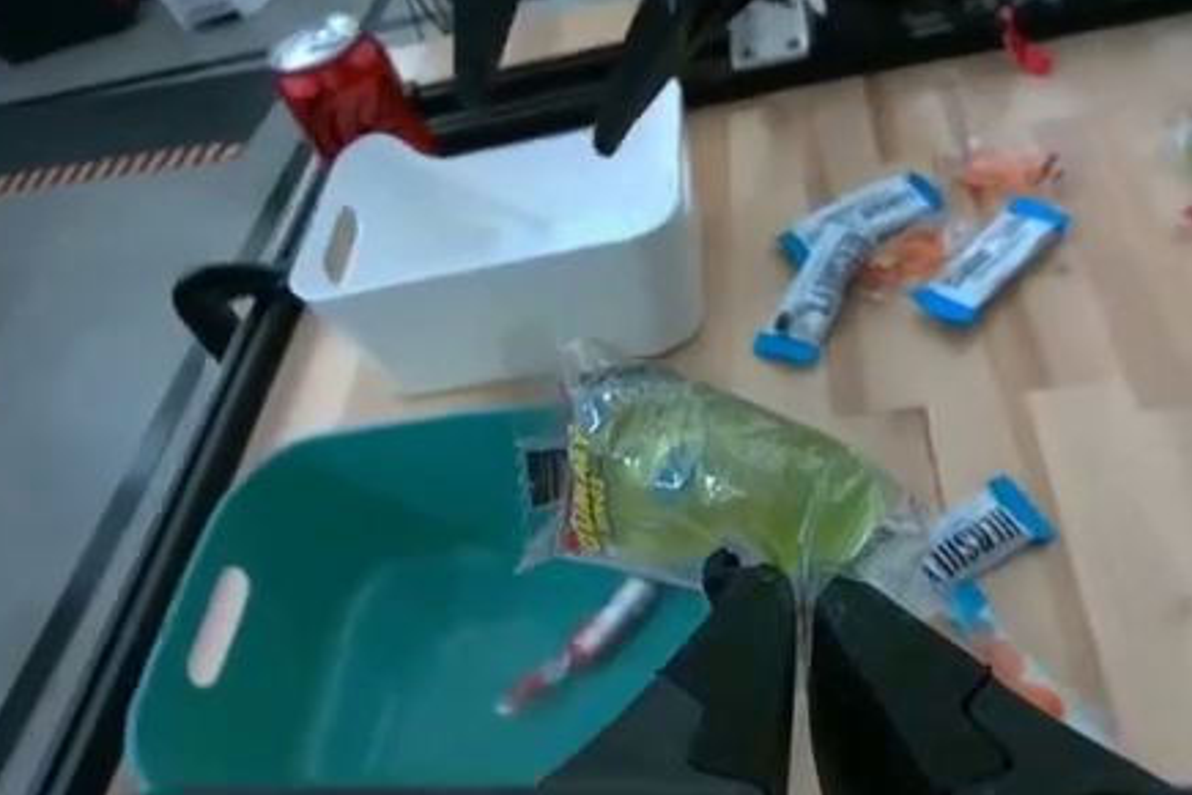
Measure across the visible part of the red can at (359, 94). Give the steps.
Real size ≈ 6.1 cm
Edges: (299, 128), (395, 75)
Apparent size = √((395 − 299)² + (128 − 75)²) = 110 px
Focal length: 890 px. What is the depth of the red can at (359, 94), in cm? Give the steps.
Distance = focal length × real size ÷ apparent size = 890 × 6.1 ÷ 110 = 49.4 cm
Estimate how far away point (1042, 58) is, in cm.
53.1
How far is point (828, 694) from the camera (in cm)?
8.8
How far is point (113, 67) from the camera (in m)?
2.999
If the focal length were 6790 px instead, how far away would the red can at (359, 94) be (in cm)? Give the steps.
Distance = focal length × real size ÷ apparent size = 6790 × 6.1 ÷ 110 = 376.5 cm
